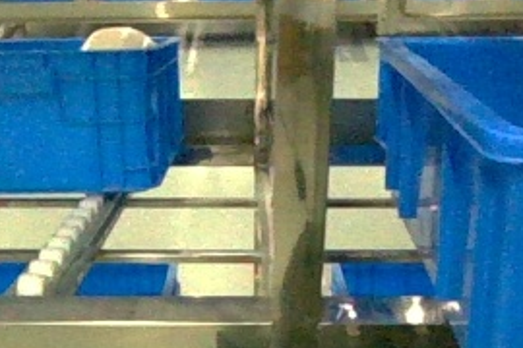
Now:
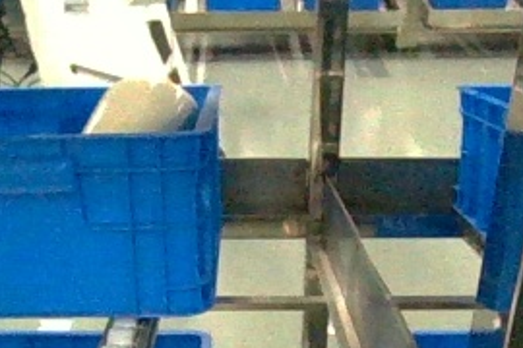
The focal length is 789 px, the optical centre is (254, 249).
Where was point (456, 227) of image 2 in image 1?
[378, 155]
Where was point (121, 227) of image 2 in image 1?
[88, 121]
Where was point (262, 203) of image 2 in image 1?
[218, 138]
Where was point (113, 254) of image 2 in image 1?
[83, 142]
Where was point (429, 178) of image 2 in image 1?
[355, 116]
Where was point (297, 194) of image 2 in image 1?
[247, 130]
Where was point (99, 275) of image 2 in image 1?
[73, 159]
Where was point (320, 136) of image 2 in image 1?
[266, 80]
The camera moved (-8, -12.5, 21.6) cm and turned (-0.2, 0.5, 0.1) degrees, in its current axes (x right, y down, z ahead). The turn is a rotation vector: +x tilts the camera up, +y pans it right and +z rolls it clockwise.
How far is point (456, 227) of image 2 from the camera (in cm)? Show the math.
Match in image 1: (378, 155)
Lens distortion: small
Without the rotation = (378, 155) rotated by (0.2, -0.5, -0.1) degrees = (371, 152)
Shift in x = 371 - 456 = -85 px
Pixels from centre = 371 - 254 = 117 px
Depth = (focal length * move right - pixels from centre * move ahead) / shift = (789 * (-8) - 117 * 21.6) / (-85) = (-6312 - 2527.2) / (-85) = -8839.2 / (-85) = 104.0 cm
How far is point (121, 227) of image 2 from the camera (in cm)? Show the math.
Match in image 1: (88, 121)
Lens distortion: small
Without the rotation = (88, 121) rotated by (0.2, -0.5, -0.1) degrees = (80, 118)
Shift in y = 118 - 227 = -109 px
Pixels from centre = 118 - 249 = -131 px
Depth = (focal length * move down - pixels from centre * move ahead) / shift = (789 * (-12.5) - (-131) * 21.6) / (-109) = (-9862.5 - (-2829.6)) / (-109) = -7032.9 / (-109) = 64.5 cm
